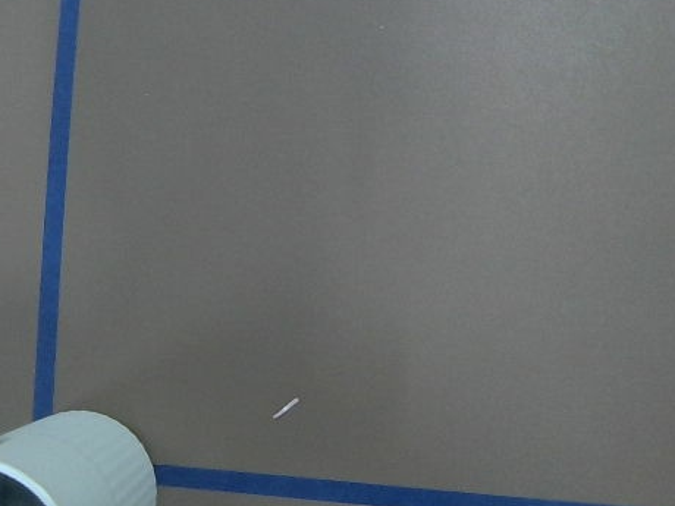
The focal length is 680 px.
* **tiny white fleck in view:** yes
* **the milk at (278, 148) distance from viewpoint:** no milk visible
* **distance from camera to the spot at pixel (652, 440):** 0.315 m
